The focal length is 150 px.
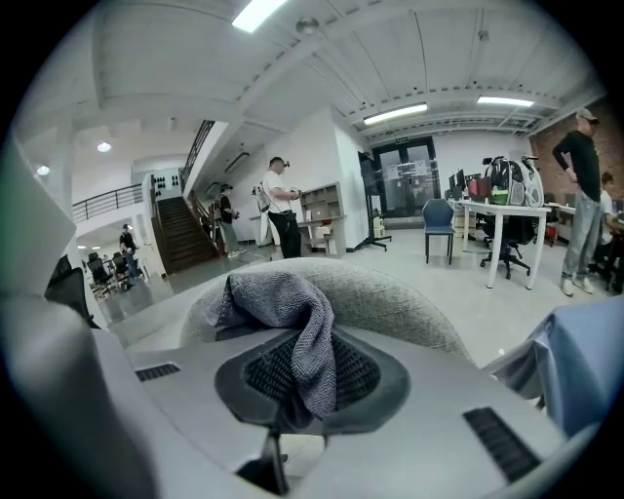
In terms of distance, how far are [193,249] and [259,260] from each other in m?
2.491

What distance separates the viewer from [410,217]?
4.006 metres

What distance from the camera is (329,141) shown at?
7.578 feet

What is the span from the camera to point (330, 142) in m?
2.306

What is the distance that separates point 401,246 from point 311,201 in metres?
1.958

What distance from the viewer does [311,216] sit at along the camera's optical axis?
300.7cm

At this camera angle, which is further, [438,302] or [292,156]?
[292,156]

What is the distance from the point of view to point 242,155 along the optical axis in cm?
286.4

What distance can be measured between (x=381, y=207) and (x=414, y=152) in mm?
2008

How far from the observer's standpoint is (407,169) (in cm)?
371.6

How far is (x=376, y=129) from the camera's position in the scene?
300.6 cm

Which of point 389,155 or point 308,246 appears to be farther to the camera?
point 389,155

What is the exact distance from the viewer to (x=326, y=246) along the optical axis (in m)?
2.629

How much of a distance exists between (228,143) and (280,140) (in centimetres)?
123.7

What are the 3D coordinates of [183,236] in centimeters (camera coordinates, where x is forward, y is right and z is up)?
(341.8, -384.7, 44.4)

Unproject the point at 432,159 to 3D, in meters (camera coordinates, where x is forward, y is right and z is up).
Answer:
(3.164, 3.309, 2.644)

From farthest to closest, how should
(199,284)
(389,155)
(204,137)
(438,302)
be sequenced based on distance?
(389,155) → (204,137) → (199,284) → (438,302)
